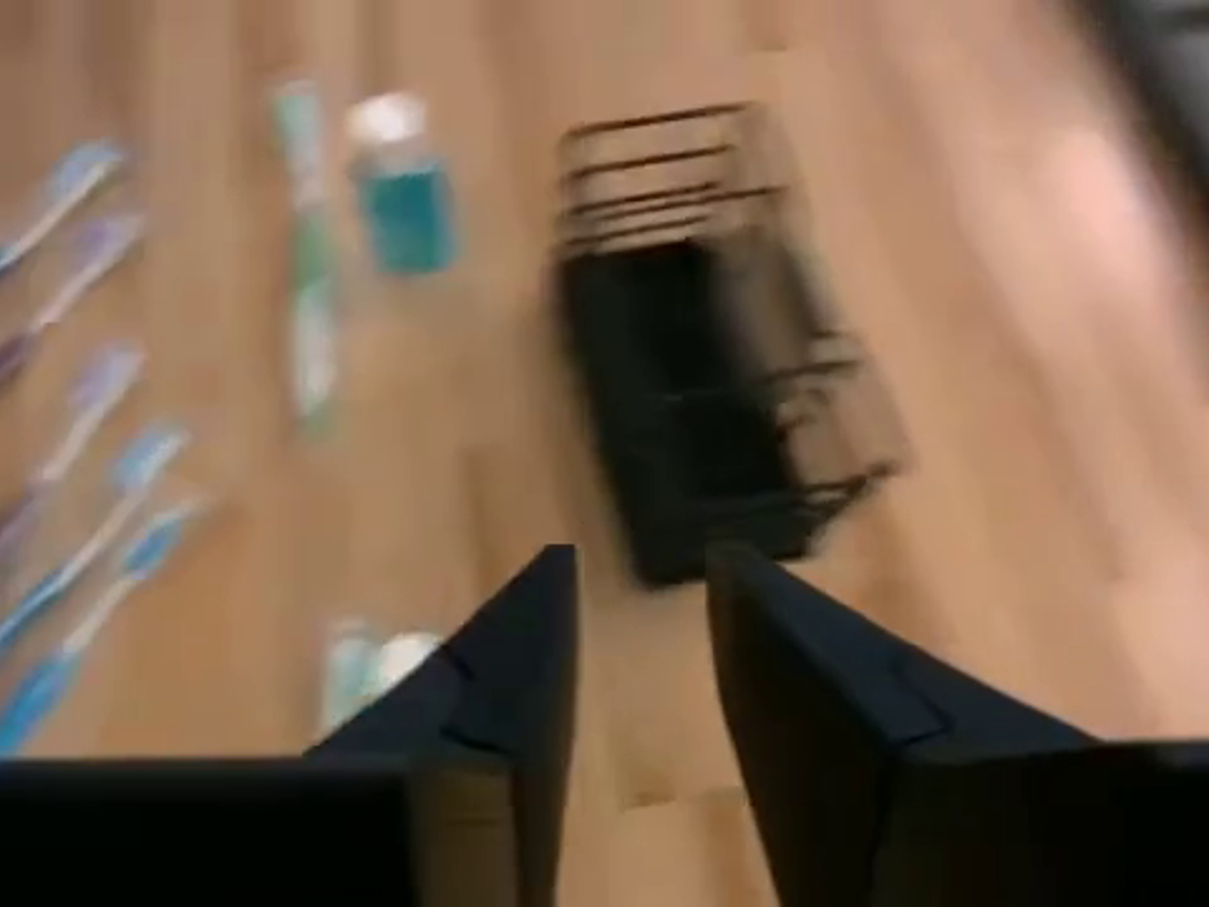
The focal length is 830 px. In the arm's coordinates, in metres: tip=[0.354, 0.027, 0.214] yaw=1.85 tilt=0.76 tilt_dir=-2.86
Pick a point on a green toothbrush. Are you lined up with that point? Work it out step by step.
Green toothbrush: at (295, 96)
Where the gripper would land if lowered straight down: (606, 724)
Error right in the picture ≈ -0.157 m
Error up in the picture ≈ 0.301 m
Picture right, in the arm's axes = (cos(yaw), sin(yaw)) = (cos(1.85), sin(1.85)) = (-0.276, 0.961)
Picture up, in the arm's axes = (-sin(yaw), cos(yaw)) = (-0.961, -0.276)
Move = error right × picture right + error up × picture up = -0.157 × (-0.276, 0.961) + 0.301 × (-0.961, -0.276) = (-0.246, -0.234) m
Goal = tip + move = (0.354, 0.027) + (-0.246, -0.234) = (0.108, -0.207) m
Length of the move = √((-0.246)² + (-0.234)²) = 0.340 m
Lined up (within 0.02 m)? 0.340 ≥ 0.02, so no
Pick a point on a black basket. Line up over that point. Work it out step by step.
Black basket: at (711, 351)
Where the gripper would land if lowered straight down: (606, 724)
Error right in the picture ≈ 0.048 m
Error up in the picture ≈ 0.158 m
Picture right, in the arm's axes = (cos(yaw), sin(yaw)) = (cos(1.85), sin(1.85)) = (-0.276, 0.961)
Picture up, in the arm's axes = (-sin(yaw), cos(yaw)) = (-0.961, -0.276)
Move = error right × picture right + error up × picture up = 0.048 × (-0.276, 0.961) + 0.158 × (-0.961, -0.276) = (-0.165, 0.003) m
Goal = tip + move = (0.354, 0.027) + (-0.165, 0.003) = (0.189, 0.030) m
Length of the move = √((-0.165)² + 0.003²) = 0.165 m
Lined up before moving (within 0.02 m)? 0.165 ≥ 0.02, so no
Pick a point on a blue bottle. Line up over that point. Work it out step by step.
Blue bottle: at (401, 177)
Where the gripper would land if lowered straight down: (606, 724)
Error right in the picture ≈ -0.082 m
Error up in the picture ≈ 0.197 m
Picture right, in the arm's axes = (cos(yaw), sin(yaw)) = (cos(1.85), sin(1.85)) = (-0.276, 0.961)
Picture up, in the arm's axes = (-sin(yaw), cos(yaw)) = (-0.961, -0.276)
Move = error right × picture right + error up × picture up = -0.082 × (-0.276, 0.961) + 0.197 × (-0.961, -0.276) = (-0.167, -0.133) m
Goal = tip + move = (0.354, 0.027) + (-0.167, -0.133) = (0.187, -0.106) m
Length of the move = √((-0.167)² + (-0.133)²) = 0.213 m
Lined up before moving (within 0.02 m)? 0.213 ≥ 0.02, so no
